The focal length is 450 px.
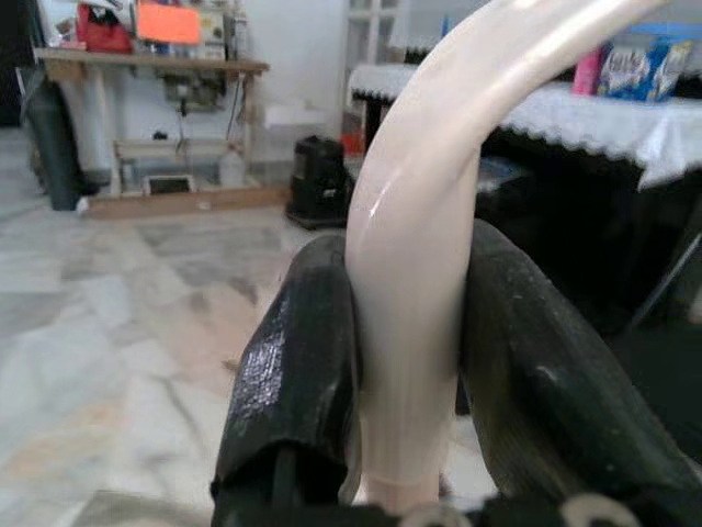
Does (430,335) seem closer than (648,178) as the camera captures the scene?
Yes

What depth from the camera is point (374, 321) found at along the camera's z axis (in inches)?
2.93

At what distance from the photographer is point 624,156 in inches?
42.91

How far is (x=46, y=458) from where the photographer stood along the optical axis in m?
0.924

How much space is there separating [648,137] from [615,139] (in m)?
0.073

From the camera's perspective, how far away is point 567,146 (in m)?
1.205

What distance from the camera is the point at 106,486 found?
34.67 inches

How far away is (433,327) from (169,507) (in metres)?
0.982

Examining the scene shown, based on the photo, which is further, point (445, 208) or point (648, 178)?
point (648, 178)

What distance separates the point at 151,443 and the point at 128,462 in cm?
5.8

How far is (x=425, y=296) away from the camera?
0.231 ft

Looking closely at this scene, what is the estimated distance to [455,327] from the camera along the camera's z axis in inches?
3.03

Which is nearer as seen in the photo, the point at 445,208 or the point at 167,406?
the point at 445,208

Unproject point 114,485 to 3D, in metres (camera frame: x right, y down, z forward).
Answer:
(-0.472, 0.454, 0.882)

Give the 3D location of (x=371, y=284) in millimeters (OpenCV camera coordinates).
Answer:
(3, 4, 72)

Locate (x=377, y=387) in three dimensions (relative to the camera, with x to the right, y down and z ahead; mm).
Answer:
(5, 24, 81)

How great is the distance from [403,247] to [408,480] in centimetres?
6.0

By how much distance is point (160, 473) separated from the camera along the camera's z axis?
35.86 inches

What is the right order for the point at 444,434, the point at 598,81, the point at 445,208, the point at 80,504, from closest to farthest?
1. the point at 445,208
2. the point at 444,434
3. the point at 80,504
4. the point at 598,81

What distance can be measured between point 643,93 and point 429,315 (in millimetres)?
1311

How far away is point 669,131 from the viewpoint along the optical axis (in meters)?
1.021

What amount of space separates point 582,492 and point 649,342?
0.905 m

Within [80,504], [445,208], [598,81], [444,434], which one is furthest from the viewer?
[598,81]
